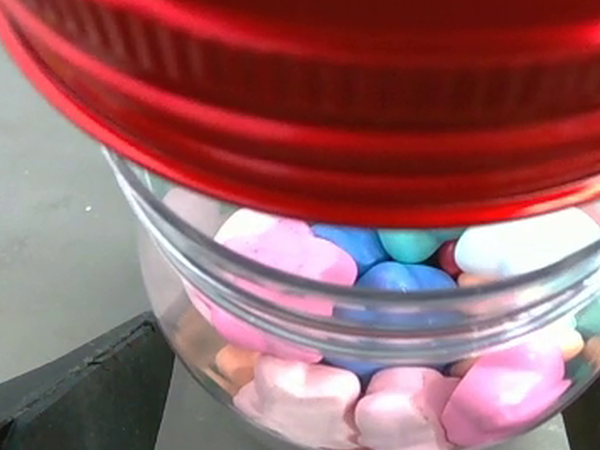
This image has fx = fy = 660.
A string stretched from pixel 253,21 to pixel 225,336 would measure 0.06 m.
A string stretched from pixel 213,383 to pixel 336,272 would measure 0.03 m.
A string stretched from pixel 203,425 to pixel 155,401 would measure 0.03 m.
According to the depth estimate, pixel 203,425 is 0.17 m from the camera.
